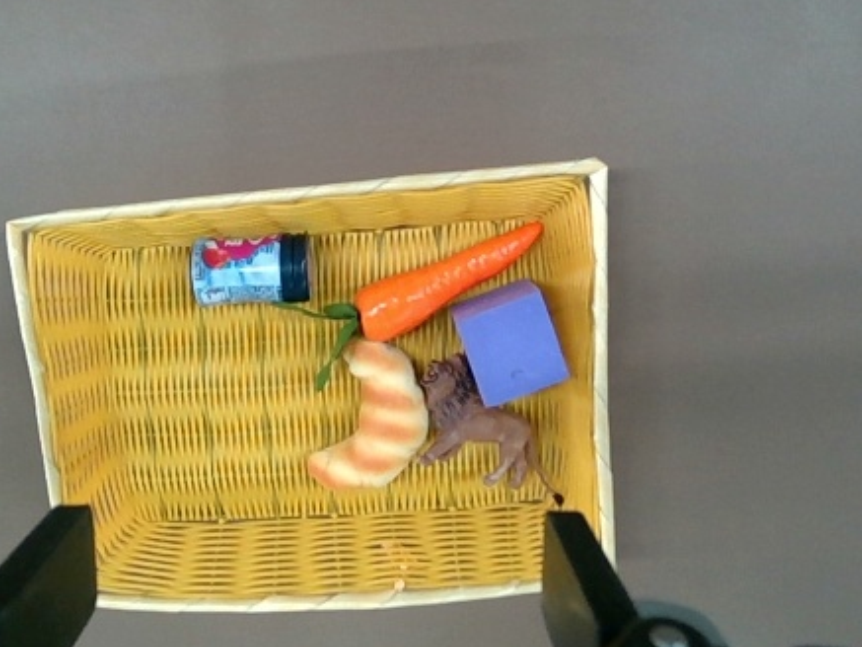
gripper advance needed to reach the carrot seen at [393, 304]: 35.7 cm
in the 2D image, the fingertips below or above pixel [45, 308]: below
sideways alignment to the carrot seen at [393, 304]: right: 2.5 cm
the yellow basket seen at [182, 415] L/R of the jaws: left
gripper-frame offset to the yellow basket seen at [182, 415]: left: 13.2 cm; down: 11.1 cm; forward: 39.9 cm
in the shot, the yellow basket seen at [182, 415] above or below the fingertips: above
